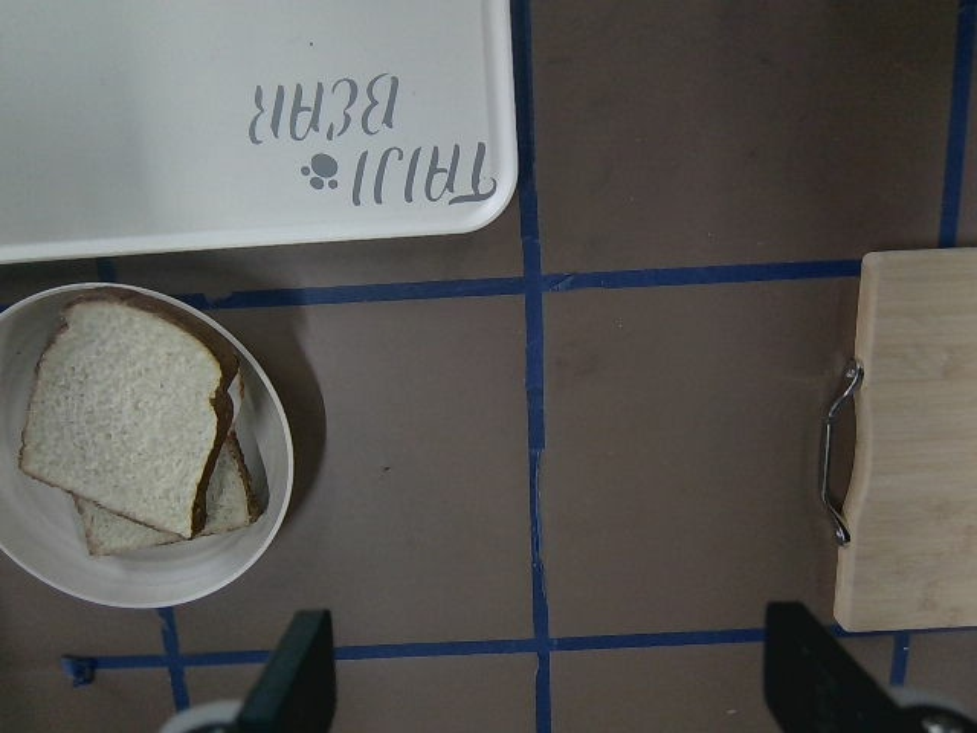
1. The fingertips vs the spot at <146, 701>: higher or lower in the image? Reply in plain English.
In the image, the fingertips appear higher than the spot at <146, 701>.
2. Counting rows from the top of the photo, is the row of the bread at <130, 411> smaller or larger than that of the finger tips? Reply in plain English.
The row number is smaller for the bread at <130, 411>.
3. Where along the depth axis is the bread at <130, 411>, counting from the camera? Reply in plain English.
In this image, the depth of the bread at <130, 411> is roughly 38.8 cm.
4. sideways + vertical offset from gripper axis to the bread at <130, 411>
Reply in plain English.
To point right at the bread at <130, 411>, I need to shift 21.2 cm to the left and 1.1 cm up.
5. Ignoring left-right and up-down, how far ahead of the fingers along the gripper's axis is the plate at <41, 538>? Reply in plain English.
Only counting the approach direction, the plate at <41, 538> is forward of the fingertip plane by 25.6 cm.
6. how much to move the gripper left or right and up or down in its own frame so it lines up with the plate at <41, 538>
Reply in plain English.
To line the gripper up with the plate at <41, 538> in its own frame, it should move 28.5 cm to the left and 7.2 cm down.
